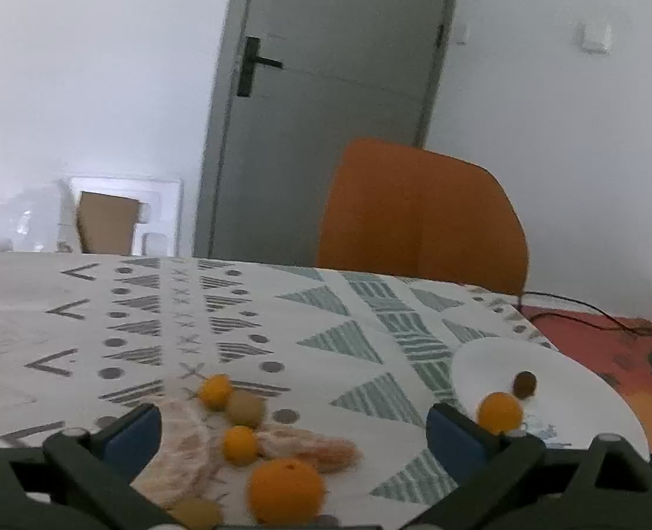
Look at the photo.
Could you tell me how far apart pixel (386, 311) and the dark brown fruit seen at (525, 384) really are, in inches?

6.9 in

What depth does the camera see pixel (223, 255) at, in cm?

177.1 cm

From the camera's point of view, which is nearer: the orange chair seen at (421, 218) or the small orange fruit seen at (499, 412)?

The small orange fruit

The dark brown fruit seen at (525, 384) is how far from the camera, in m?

0.372 m

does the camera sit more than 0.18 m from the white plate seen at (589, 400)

Yes

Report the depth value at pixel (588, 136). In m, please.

0.979 m

